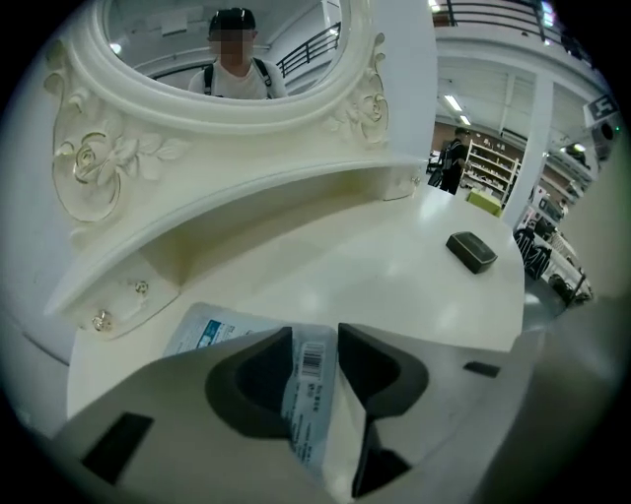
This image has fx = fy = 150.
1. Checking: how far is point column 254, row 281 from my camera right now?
15.7 centimeters.
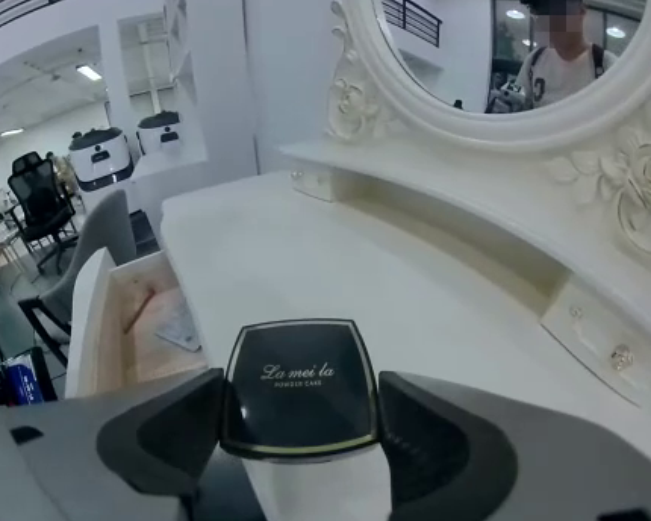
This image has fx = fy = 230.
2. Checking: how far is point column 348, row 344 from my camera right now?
9.9 centimeters.
